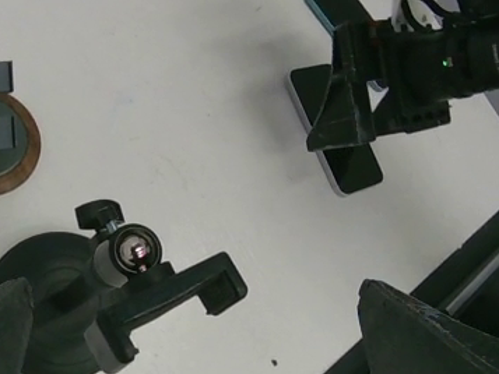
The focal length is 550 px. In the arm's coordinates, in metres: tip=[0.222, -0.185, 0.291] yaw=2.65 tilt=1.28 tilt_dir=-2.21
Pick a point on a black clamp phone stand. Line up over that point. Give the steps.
Black clamp phone stand: at (133, 290)
Where the gripper would land: (98, 341)
Gap right in the image ≈ 0.015 m
Gap up in the image ≈ 0.024 m
Image right, in the arm's axes = (cos(yaw), sin(yaw)) = (cos(2.65), sin(2.65)) = (-0.882, 0.472)
Image up, in the arm's axes = (-sin(yaw), cos(yaw)) = (-0.472, -0.882)
Move = gap right · image right + gap up · image up = 0.015 · (-0.882, 0.472) + 0.024 · (-0.472, -0.882) = (-0.025, -0.014) m
Target = tip + move = (0.222, -0.185) + (-0.025, -0.014) = (0.197, -0.199) m
Distance to move = √((-0.025)² + (-0.014)²) = 0.029 m
Already lined up (within 0.02 m)? 0.029 ≥ 0.02, so no
